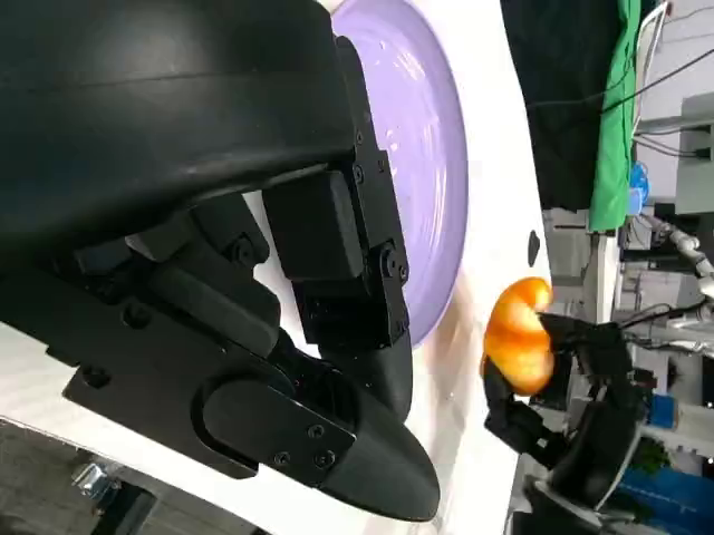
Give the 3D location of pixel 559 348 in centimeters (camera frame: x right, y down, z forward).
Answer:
(14.9, 6.0, 33.2)

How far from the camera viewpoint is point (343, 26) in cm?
20.6

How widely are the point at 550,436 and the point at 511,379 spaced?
56 millimetres

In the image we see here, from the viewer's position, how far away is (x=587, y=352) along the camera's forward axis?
1.042ft

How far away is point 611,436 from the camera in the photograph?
0.286 m

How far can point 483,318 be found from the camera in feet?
1.495

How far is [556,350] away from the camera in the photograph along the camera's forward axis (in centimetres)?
33.5

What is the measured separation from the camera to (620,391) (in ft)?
0.960

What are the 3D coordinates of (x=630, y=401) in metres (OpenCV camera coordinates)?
(0.177, 0.088, 0.288)

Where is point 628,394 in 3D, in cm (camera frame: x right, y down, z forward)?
(17.7, 8.4, 29.0)

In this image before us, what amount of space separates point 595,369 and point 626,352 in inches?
0.96

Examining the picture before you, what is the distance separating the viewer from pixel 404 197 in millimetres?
278

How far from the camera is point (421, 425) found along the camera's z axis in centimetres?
34.9

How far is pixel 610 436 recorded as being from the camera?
28.6 centimetres
